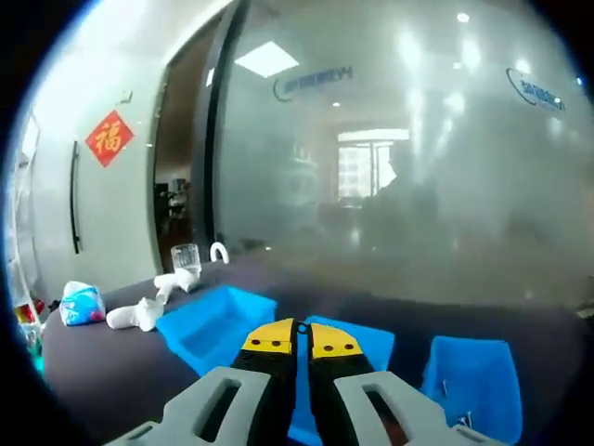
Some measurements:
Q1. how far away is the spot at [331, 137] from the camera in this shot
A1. 41.5 centimeters

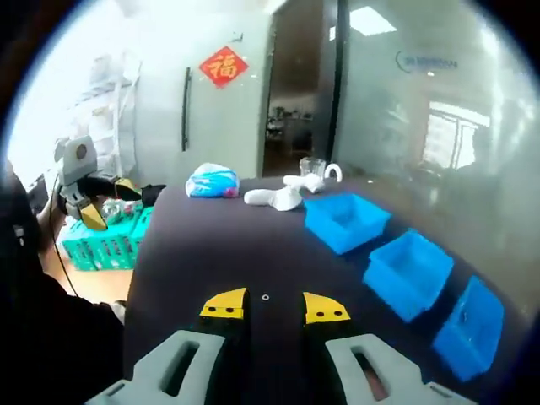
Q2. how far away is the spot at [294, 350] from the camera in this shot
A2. 14.3 centimeters

